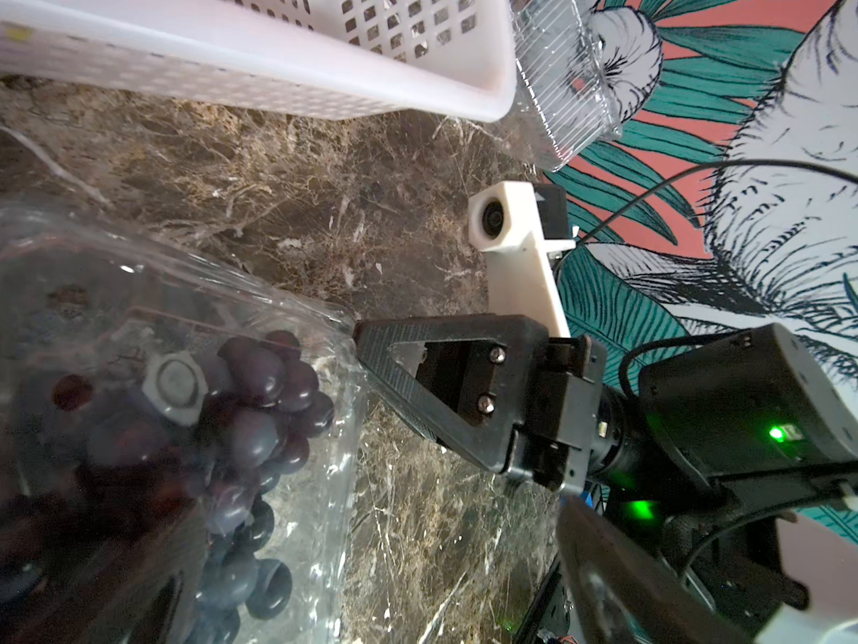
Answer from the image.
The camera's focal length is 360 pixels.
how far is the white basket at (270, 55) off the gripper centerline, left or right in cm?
Left 3 centimetres
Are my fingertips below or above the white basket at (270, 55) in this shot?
Below
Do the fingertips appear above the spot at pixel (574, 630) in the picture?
Yes
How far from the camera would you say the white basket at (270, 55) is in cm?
9 centimetres
